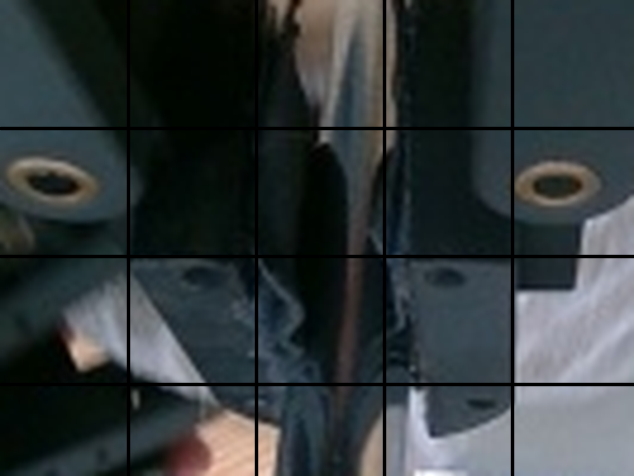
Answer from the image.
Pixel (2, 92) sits seventy millimetres from the camera.
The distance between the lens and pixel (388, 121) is ninety-nine millimetres.
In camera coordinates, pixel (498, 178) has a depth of seventy-four millimetres.
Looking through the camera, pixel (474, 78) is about sixty-six millimetres away.
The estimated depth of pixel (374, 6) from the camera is one hundred six millimetres.
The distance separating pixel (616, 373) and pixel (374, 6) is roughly two hundred one millimetres.
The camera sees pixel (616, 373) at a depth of two hundred eighty-one millimetres.
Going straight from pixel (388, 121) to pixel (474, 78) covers thirty-two millimetres.
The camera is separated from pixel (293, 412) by eighty-nine millimetres.
